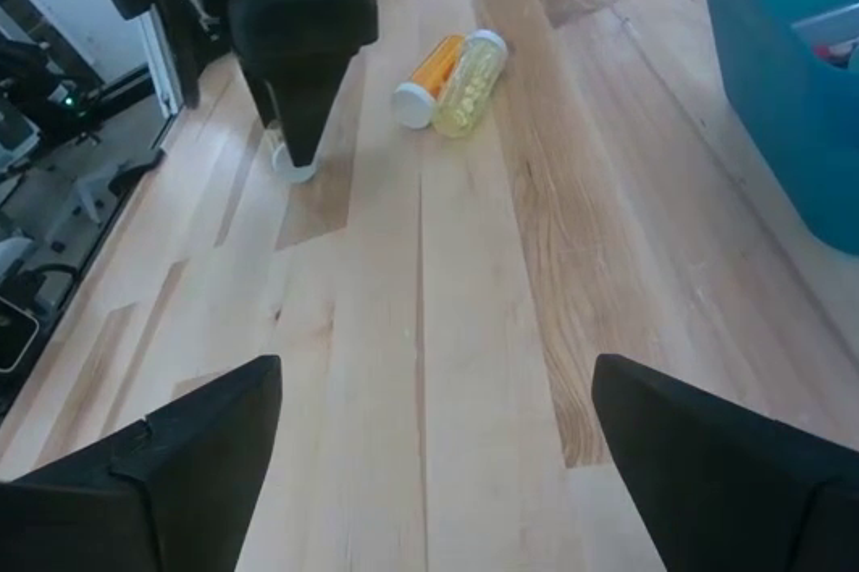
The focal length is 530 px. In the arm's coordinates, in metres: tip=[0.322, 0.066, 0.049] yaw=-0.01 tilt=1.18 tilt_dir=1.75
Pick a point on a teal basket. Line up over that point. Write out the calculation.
Teal basket: at (819, 112)
Going straight down, the gripper lands at: (521, 495)
Offset right in the image ~ 0.096 m
Offset up in the image ~ 0.052 m
Image right, in the arm's axes = (cos(yaw), sin(yaw)) = (cos(-0.01), sin(-0.01)) = (1.000, -0.010)
Image up, in the arm's axes = (-sin(yaw), cos(yaw)) = (0.010, 1.000)
Move = offset right * image right + offset up * image up = 0.096 * (1.000, -0.010) + 0.052 * (0.010, 1.000) = (0.097, 0.051) m
New position = tip + move = (0.322, 0.066) + (0.097, 0.051) = (0.419, 0.117) m
Distance to move = sqrt(0.097**2 + 0.051**2) = 0.110 m
Lined up before moving (within 0.02 m)? 0.110 >= 0.02, so no
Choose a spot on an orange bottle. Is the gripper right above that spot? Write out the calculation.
Orange bottle: at (414, 100)
Going straight down, the gripper lands at: (521, 495)
Offset right in the image ~ -0.015 m
Offset up in the image ~ 0.217 m
Image right, in the arm's axes = (cos(yaw), sin(yaw)) = (cos(-0.01), sin(-0.01)) = (1.000, -0.010)
Image up, in the arm's axes = (-sin(yaw), cos(yaw)) = (0.010, 1.000)
Move = offset right * image right + offset up * image up = -0.015 * (1.000, -0.010) + 0.217 * (0.010, 1.000) = (-0.013, 0.217) m
New position = tip + move = (0.322, 0.066) + (-0.013, 0.217) = (0.309, 0.283) m
Distance to move = sqrt((-0.013)**2 + 0.217**2) = 0.217 m
Lined up (within 0.02 m)? 0.217 >= 0.02, so no
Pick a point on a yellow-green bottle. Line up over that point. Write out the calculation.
Yellow-green bottle: at (464, 97)
Going straight down, the gripper lands at: (521, 495)
Offset right in the image ~ 0.011 m, after correcting for the viewing angle (in raw pixels, the point is left of the landing spot)
Offset up in the image ~ 0.211 m
Image right, in the arm's axes = (cos(yaw), sin(yaw)) = (cos(-0.01), sin(-0.01)) = (1.000, -0.010)
Image up, in the arm's axes = (-sin(yaw), cos(yaw)) = (0.010, 1.000)
Move = offset right * image right + offset up * image up = 0.011 * (1.000, -0.010) + 0.211 * (0.010, 1.000) = (0.013, 0.211) m
New position = tip + move = (0.322, 0.066) + (0.013, 0.211) = (0.335, 0.277) m
Distance to move = sqrt(0.013**2 + 0.211**2) = 0.211 m
Lined up before moving (within 0.02 m)? 0.211 >= 0.02, so no
